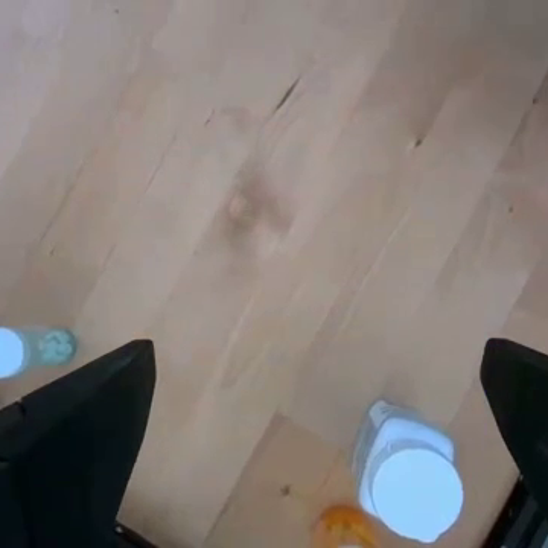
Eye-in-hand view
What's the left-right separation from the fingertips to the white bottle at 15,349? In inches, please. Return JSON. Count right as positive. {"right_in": -5.6}
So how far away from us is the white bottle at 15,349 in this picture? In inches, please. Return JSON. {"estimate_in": 10.1}
